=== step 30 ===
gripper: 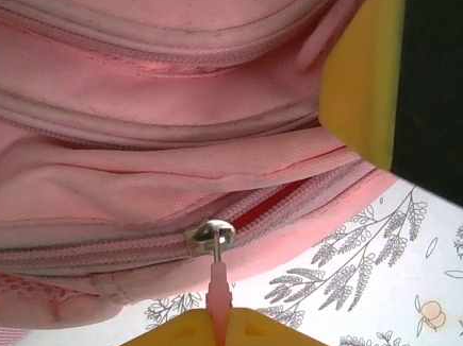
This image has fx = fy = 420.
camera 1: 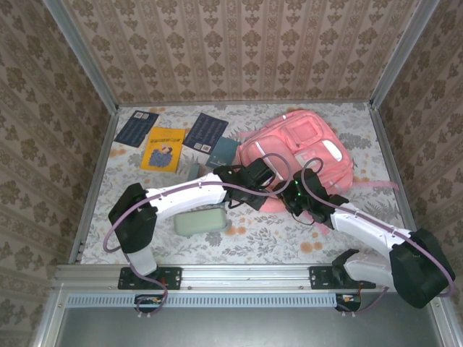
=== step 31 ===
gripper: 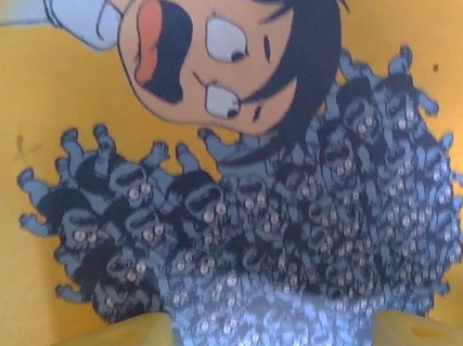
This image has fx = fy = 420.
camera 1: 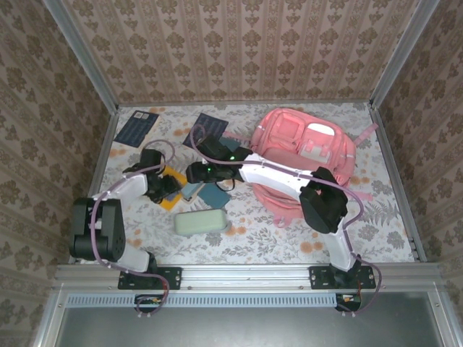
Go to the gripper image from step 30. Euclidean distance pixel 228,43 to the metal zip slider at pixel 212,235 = 2.4 inches
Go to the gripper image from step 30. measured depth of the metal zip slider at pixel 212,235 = 5.2 inches
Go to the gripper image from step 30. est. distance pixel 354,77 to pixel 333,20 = 2.6 inches
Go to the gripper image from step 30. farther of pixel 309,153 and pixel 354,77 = pixel 309,153
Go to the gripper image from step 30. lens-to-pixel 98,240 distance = 5.3 inches
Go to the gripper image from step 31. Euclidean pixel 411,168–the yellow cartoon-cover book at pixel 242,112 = 1.7 inches
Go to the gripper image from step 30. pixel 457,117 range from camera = 2.5 inches
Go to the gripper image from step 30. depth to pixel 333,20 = 5.5 inches
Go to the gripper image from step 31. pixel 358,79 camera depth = 3.5 inches
